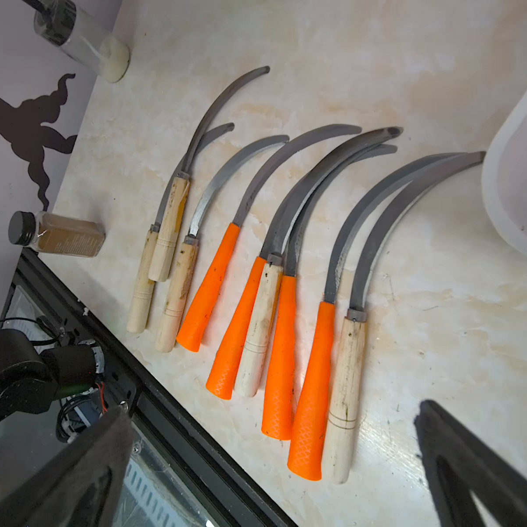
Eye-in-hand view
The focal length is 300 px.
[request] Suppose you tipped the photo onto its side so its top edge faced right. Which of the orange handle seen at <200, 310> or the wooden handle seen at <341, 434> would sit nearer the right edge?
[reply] the orange handle
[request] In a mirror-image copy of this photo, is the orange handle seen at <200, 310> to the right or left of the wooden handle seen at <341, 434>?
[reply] right
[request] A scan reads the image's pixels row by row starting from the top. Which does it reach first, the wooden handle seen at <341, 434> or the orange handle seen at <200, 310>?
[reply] the orange handle
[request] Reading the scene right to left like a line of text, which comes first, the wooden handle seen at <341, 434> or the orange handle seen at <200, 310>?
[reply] the wooden handle
